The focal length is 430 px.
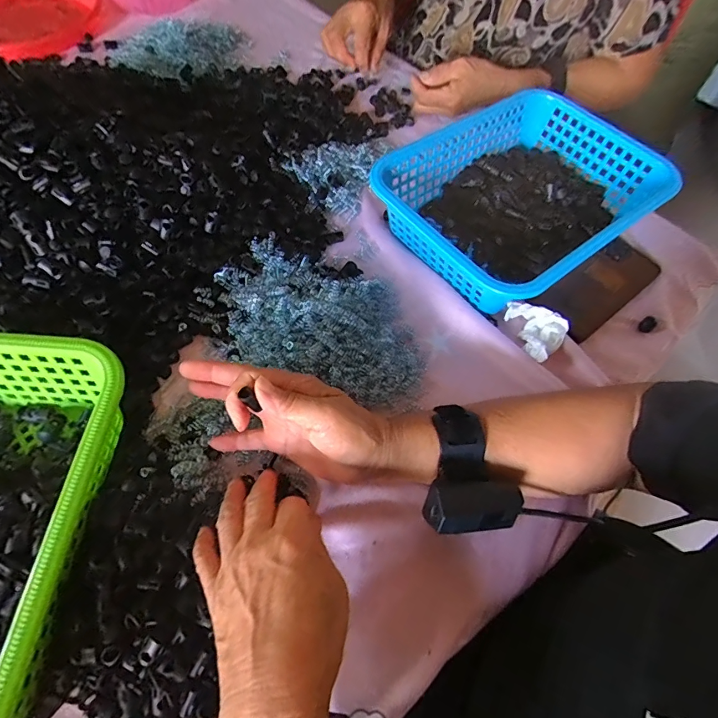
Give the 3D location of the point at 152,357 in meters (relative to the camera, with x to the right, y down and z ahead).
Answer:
(-0.199, -0.002, 0.412)

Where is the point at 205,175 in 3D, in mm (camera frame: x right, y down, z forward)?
(-157, -188, 437)

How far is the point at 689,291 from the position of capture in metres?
0.494

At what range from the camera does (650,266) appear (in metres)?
0.499

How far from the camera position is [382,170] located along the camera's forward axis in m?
0.450

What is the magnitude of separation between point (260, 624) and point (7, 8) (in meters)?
0.991

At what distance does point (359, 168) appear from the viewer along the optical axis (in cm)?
54.4

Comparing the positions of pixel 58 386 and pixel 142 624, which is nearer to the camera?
pixel 142 624

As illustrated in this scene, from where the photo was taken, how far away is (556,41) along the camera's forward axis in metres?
0.616

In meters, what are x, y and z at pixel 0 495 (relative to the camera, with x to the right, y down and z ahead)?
(-0.259, 0.099, 0.308)

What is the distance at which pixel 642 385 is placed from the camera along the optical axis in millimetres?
347

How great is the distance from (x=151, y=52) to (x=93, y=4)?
0.213 meters

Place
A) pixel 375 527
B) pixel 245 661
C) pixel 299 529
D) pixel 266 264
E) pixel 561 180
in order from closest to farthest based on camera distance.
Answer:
pixel 245 661 → pixel 299 529 → pixel 375 527 → pixel 266 264 → pixel 561 180

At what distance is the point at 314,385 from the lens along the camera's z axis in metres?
0.311

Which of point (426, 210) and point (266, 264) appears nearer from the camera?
point (266, 264)

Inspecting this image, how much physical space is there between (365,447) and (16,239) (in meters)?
0.340

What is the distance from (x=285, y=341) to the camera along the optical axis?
0.398m

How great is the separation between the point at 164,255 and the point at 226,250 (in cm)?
5.9

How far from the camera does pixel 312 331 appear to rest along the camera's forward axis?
40.1 cm

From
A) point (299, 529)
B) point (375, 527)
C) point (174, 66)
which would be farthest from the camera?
point (174, 66)

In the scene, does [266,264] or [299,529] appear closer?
[299,529]

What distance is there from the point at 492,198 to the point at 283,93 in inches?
12.58

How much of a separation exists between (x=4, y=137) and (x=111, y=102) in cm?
13.6
